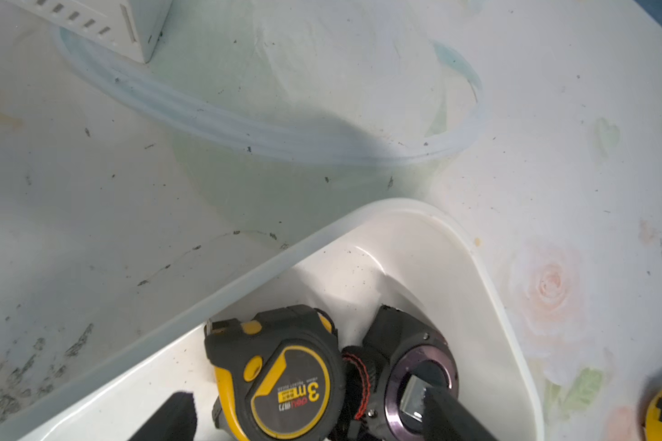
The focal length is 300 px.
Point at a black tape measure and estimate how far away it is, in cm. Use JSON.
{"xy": [274, 356], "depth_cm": 14.0}
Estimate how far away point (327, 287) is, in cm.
18.7
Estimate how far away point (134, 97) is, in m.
0.16
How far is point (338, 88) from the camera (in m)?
0.20
